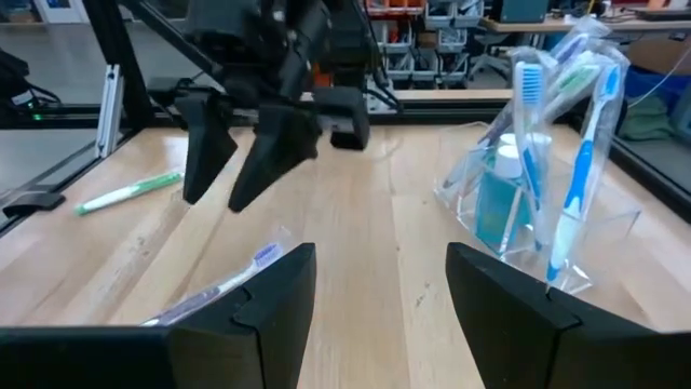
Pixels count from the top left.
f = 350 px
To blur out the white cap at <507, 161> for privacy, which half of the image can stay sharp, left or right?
left
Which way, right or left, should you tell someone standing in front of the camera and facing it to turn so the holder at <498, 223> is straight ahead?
left
